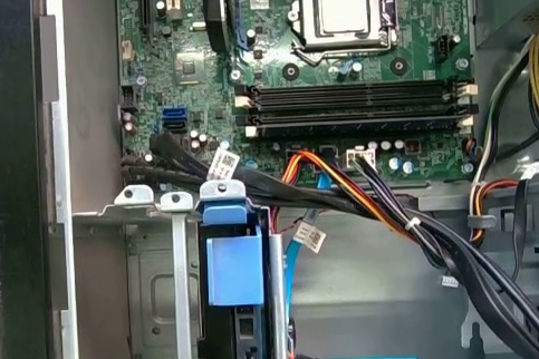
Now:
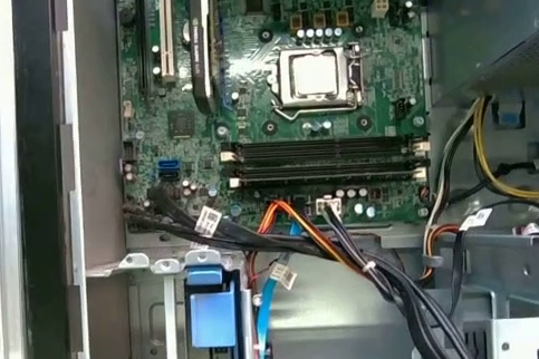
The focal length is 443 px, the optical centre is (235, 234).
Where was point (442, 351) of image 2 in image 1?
[514, 319]
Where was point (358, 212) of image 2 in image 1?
[393, 168]
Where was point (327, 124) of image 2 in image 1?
[357, 67]
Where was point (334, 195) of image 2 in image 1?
[366, 147]
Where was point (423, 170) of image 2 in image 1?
[471, 116]
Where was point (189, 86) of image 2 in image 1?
[198, 24]
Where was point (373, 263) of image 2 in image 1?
[417, 220]
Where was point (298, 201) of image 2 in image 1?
[326, 152]
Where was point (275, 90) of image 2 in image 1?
[296, 29]
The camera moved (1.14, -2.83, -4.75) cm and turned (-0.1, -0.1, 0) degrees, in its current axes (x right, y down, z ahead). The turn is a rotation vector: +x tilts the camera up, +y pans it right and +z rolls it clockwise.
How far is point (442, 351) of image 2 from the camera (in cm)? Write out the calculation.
Same point in image 1: (514, 319)
Lens distortion: small
Without the rotation = (514, 319) rotated by (0.1, 0.1, 0) degrees = (515, 318)
Disparity in x = 515 - 442 = 73 px
Pixels from centre = 515 - 235 = 280 px
Depth = (focal length * move right - pixels from centre * move ahead) / disparity = (443 * 1.14 - 280 * (-4.75)) / 73 = (505.02 - (-1330)) / 73 = 1835.02 / 73 = 25.1 cm
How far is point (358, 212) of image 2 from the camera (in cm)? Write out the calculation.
Same point in image 1: (393, 168)
Lens distortion: small
Without the rotation = (393, 168) rotated by (0.1, 0.1, 0) degrees = (394, 167)
Disparity in y = 167 - 212 = -45 px
Pixels from centre = 167 - 234 = -67 px
Depth = (focal length * move down - pixels from centre * move ahead) / disparity = (443 * (-2.83) - (-67) * (-4.75)) / (-45) = (-1253.69 - 318.25) / (-45) = -1571.94 / (-45) = 34.9 cm
